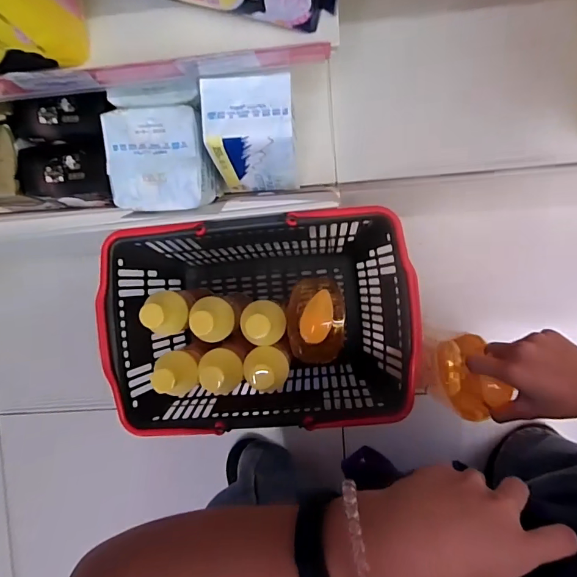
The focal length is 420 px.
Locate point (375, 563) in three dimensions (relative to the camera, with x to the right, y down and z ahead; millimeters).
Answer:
(43, 136, 205)

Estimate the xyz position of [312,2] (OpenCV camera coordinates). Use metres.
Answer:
(0.015, -0.181, 0.275)

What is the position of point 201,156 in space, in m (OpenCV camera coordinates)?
(-0.074, -0.111, 0.360)

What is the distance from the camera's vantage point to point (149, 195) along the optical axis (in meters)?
0.367

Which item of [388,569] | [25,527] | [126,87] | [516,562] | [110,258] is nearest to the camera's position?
[388,569]

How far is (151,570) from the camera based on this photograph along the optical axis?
0.867 ft

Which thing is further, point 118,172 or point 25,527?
point 25,527

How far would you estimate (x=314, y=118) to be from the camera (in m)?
0.426

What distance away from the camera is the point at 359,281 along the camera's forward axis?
0.671 m

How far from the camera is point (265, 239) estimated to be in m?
0.541

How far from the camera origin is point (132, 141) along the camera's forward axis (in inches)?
14.02

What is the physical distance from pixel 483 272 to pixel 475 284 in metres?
0.033

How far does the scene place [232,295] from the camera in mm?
709

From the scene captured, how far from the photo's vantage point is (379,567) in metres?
0.204

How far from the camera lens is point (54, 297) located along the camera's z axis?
860 mm

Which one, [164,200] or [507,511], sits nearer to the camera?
[507,511]

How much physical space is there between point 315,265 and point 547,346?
363 mm

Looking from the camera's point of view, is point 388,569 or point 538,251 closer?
point 388,569

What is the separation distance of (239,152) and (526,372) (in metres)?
0.326

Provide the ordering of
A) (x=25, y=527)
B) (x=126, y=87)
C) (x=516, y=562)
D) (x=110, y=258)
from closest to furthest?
(x=516, y=562) < (x=126, y=87) < (x=110, y=258) < (x=25, y=527)

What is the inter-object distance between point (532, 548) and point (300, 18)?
0.356 meters

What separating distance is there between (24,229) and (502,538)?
2.828 feet

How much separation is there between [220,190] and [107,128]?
11.7cm
